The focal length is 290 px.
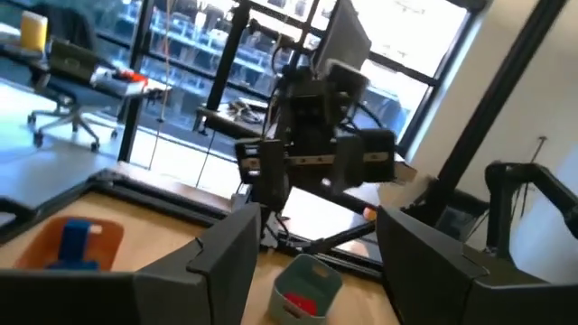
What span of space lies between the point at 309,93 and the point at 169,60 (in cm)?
340.9

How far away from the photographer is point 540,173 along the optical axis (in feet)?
2.242

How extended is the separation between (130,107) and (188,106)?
128.2cm

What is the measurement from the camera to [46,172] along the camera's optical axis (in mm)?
2107

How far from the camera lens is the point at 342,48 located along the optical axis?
1014mm

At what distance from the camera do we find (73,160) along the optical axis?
2387mm

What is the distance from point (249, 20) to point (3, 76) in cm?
347.9

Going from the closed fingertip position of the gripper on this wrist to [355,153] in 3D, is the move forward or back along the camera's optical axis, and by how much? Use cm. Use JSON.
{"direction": "forward", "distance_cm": 20.9}

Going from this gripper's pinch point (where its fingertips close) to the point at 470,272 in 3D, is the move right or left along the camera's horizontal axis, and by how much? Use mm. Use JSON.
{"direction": "right", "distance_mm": 26}

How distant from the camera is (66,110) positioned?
269.1 cm

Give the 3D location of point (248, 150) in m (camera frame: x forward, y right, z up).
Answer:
(0.352, -0.052, 0.018)

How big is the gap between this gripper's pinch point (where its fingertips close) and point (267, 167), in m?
0.226

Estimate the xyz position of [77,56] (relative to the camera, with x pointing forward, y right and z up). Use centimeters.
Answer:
(169.1, -125.7, 63.8)

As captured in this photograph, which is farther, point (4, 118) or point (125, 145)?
point (4, 118)

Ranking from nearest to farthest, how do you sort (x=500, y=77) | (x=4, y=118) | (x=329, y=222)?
(x=500, y=77)
(x=329, y=222)
(x=4, y=118)

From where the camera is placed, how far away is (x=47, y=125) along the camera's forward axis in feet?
8.611

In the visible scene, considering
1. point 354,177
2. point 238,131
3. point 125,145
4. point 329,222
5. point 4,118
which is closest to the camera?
point 354,177

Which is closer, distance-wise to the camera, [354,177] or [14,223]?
[354,177]

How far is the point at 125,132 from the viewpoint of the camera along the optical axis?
2.179 metres

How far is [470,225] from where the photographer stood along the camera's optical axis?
3.218 metres

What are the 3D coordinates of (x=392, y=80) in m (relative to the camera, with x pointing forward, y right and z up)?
(3.439, 1.188, 0.999)

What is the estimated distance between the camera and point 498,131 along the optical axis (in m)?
3.030

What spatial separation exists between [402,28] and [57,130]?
3.669 m

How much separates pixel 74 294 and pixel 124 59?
3857 millimetres

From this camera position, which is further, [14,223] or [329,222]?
[329,222]

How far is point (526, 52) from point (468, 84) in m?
2.906

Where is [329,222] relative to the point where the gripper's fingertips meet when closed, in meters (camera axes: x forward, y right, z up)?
(0.829, 0.110, -0.165)
